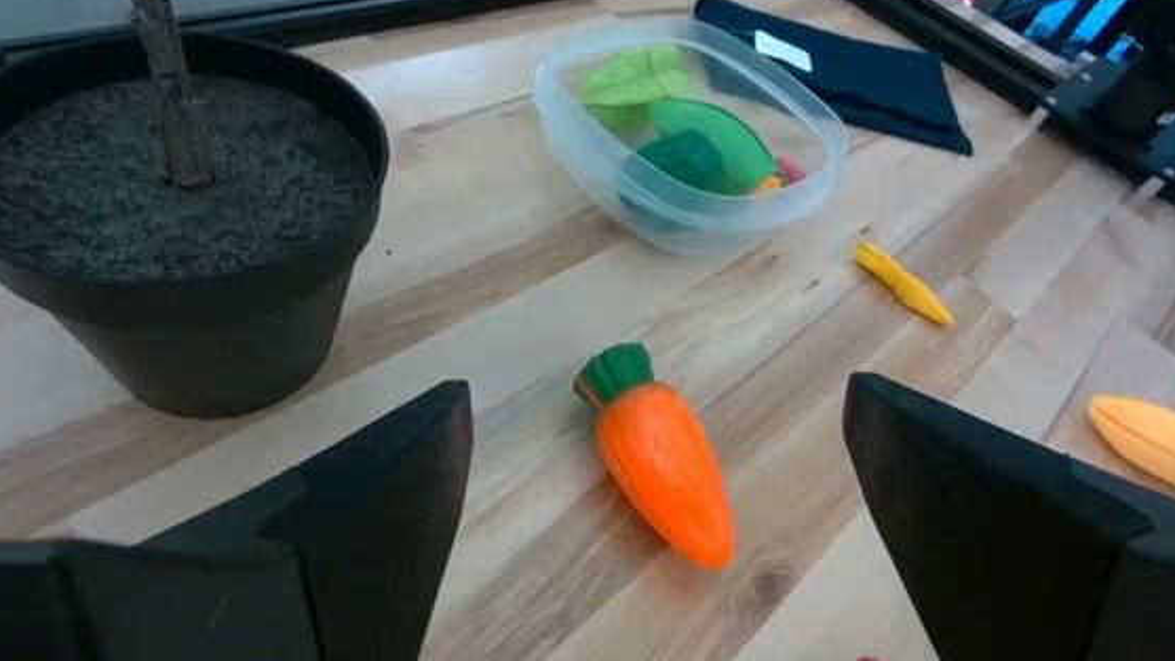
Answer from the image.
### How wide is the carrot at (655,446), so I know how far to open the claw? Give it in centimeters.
Approximately 3.8 cm.

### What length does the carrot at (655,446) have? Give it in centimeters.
9.1 cm, roughly.

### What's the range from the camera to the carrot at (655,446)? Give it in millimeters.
Approximately 257 mm.

